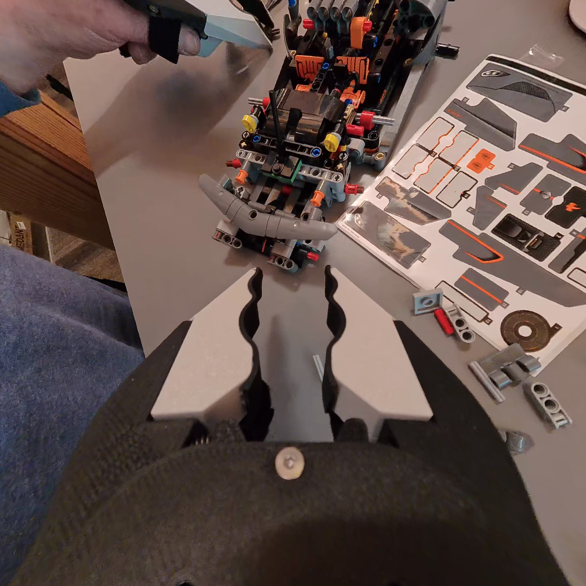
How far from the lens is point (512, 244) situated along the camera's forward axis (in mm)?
151

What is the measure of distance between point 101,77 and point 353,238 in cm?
38.3

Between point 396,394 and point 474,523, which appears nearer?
point 474,523

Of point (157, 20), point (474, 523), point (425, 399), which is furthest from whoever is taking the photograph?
point (157, 20)

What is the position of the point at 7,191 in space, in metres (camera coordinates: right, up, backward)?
(-0.505, 0.180, -0.435)

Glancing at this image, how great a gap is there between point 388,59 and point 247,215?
0.149 metres

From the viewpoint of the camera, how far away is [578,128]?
0.151 meters

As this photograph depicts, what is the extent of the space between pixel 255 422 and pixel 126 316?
6.36 inches

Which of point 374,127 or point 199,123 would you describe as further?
point 199,123

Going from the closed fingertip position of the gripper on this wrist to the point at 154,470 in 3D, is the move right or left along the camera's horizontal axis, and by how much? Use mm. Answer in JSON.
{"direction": "left", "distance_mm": 28}

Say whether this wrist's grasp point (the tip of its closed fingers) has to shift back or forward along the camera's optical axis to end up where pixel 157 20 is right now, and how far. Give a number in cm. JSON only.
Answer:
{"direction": "forward", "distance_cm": 4.1}

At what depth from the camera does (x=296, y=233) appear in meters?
0.153

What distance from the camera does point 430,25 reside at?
0.523 ft

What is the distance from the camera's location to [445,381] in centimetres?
7.1

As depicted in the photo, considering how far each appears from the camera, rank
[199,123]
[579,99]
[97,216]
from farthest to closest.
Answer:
[97,216], [199,123], [579,99]

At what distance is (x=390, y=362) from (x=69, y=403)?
0.196 meters

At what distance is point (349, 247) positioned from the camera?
0.589ft

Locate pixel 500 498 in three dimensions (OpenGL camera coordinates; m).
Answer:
(0.041, -0.040, -0.048)

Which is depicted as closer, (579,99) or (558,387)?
(558,387)

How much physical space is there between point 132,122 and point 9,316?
9.25 inches

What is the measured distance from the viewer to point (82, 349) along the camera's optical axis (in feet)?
0.591

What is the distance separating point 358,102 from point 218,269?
160 millimetres

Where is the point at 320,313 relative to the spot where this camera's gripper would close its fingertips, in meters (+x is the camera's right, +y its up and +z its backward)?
(0.019, -0.029, -0.024)

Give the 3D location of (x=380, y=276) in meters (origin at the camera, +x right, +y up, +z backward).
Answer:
(0.060, 0.011, -0.170)

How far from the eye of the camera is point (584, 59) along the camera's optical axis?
0.159m

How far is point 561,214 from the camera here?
146mm

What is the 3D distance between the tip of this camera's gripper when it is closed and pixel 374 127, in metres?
0.127
